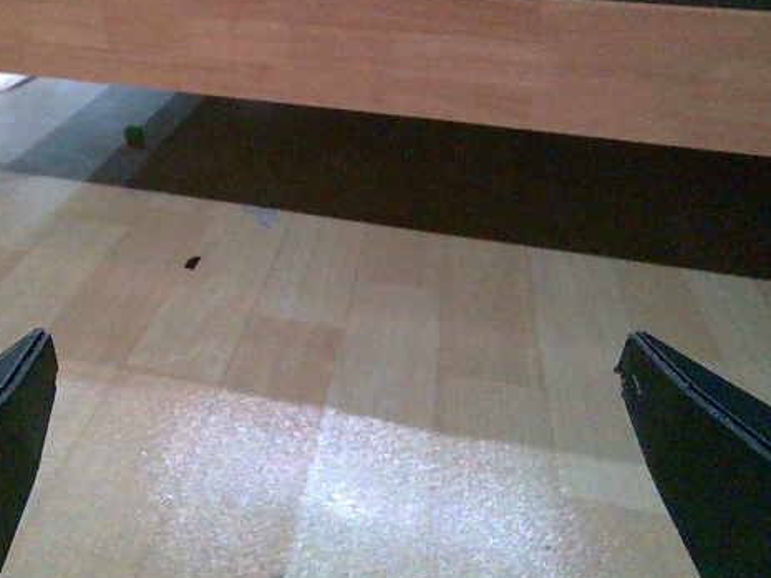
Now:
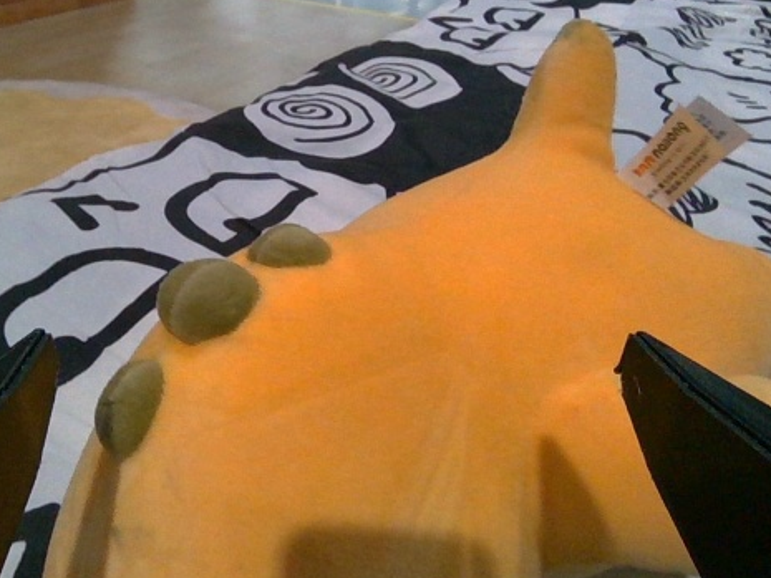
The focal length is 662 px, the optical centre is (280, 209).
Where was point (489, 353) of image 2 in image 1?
out of view
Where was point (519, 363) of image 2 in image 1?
out of view
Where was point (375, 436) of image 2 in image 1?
out of view
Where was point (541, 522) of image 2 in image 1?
out of view
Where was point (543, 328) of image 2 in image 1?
out of view
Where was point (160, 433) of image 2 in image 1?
out of view
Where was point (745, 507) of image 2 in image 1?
on the gripper
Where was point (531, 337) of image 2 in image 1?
out of view
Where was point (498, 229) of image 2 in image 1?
out of view
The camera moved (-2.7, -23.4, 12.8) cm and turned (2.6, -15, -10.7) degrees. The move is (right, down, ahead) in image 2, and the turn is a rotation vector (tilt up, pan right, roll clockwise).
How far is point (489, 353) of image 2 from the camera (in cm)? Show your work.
In image 1: out of view, so can't triangulate
Depth ≈ 15.4 cm
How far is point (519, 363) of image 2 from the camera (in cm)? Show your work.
In image 1: out of view, so can't triangulate
Depth ≈ 15.4 cm
